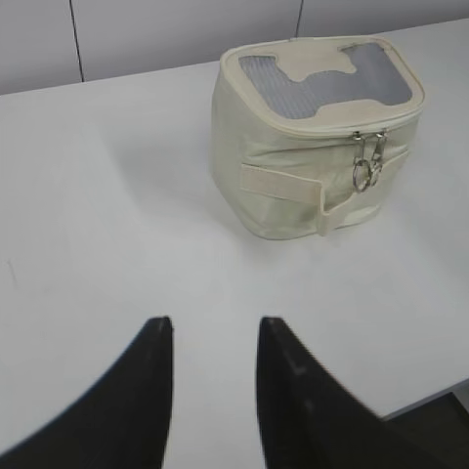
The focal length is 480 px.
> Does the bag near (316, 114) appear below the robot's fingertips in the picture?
No.
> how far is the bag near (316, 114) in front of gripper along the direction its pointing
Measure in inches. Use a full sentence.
The gripper's remaining advance to be level with the bag is 11.8 inches.
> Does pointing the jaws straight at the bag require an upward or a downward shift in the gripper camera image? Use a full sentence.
To face the bag head-on, the arm should shift in its camera frame up.
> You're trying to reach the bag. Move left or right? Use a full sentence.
To reach the bag, the hand has to go right.
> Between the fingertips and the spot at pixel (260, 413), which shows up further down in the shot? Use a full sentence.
The spot at pixel (260, 413) is further down in the shot.
